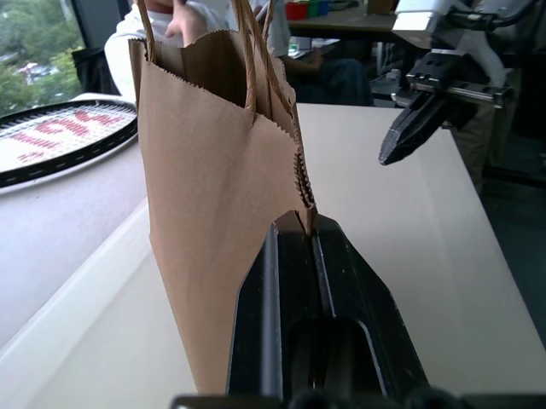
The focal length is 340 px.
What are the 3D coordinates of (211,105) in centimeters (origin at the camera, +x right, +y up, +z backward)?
(-2.2, 3.6, -12.2)

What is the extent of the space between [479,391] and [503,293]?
8.3 centimetres

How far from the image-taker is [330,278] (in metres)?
0.066

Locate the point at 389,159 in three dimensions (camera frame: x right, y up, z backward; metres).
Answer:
(0.098, 0.038, -0.282)

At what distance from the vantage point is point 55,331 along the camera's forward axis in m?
0.227

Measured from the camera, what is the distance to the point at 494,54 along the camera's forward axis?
0.263m

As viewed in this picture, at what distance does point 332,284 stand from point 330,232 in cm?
1.6

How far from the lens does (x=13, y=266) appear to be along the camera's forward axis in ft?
0.921

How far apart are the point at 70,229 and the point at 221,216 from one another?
0.268 metres

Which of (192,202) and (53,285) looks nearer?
(192,202)

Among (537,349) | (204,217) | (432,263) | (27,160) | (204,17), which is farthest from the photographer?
(204,17)

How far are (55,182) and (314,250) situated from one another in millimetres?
422

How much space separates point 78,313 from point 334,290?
24.1 cm

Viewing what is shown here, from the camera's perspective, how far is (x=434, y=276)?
0.826 ft

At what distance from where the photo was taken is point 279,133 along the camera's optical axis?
101 mm

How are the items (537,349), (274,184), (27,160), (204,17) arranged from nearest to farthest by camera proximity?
(274,184) < (537,349) < (27,160) < (204,17)

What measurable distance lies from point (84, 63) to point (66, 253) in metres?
0.735

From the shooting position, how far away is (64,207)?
0.355 meters

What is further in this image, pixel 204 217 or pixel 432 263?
pixel 432 263

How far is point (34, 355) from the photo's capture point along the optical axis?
213 mm

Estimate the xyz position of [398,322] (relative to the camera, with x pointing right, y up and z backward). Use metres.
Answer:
(0.023, -0.022, -0.061)

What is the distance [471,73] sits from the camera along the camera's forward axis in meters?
0.266

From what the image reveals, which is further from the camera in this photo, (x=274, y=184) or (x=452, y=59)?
(x=452, y=59)
